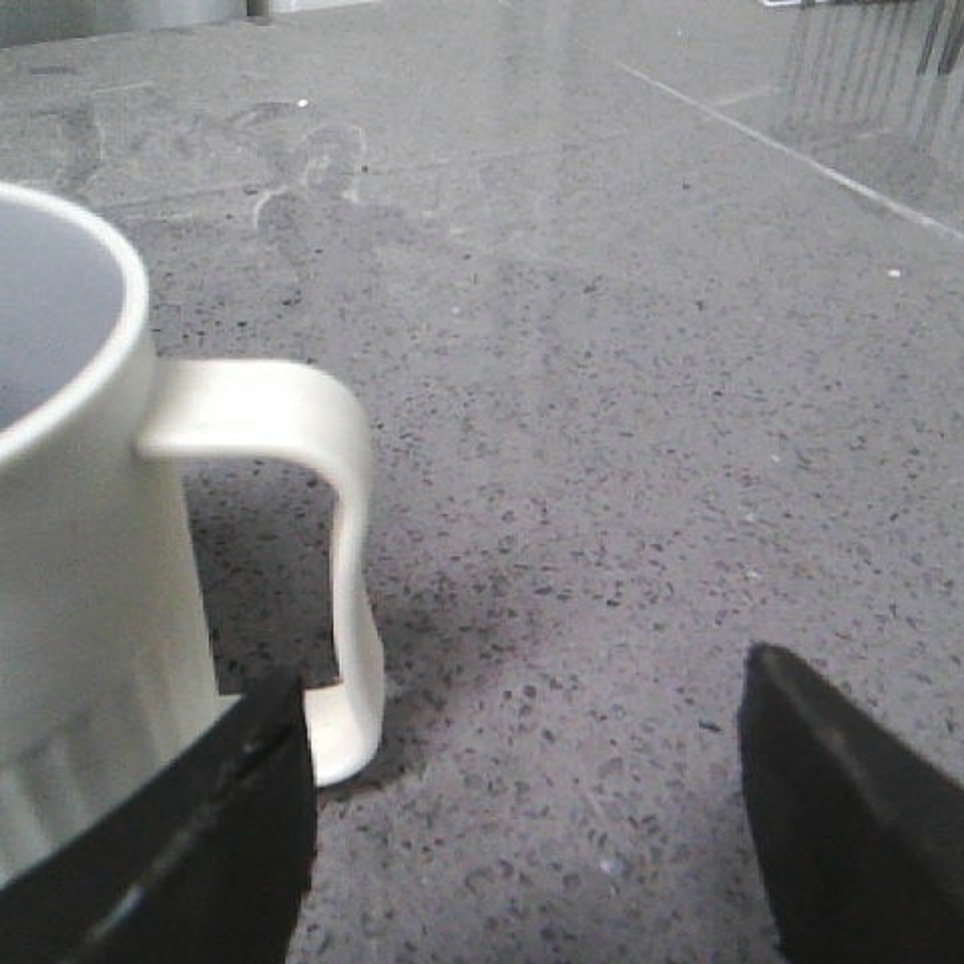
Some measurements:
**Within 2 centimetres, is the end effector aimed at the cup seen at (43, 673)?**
no

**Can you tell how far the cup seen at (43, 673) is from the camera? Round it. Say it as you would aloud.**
twelve centimetres

